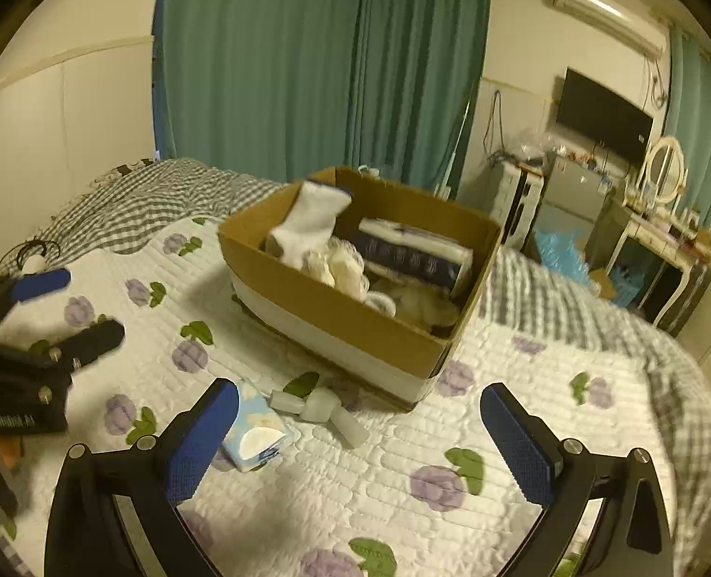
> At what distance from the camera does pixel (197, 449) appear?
7 centimeters
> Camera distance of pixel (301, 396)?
25 centimeters
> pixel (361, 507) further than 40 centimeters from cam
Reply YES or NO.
NO
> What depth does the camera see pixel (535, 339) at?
30 centimeters
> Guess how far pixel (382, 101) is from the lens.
180 centimeters
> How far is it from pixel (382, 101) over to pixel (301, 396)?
215 centimeters
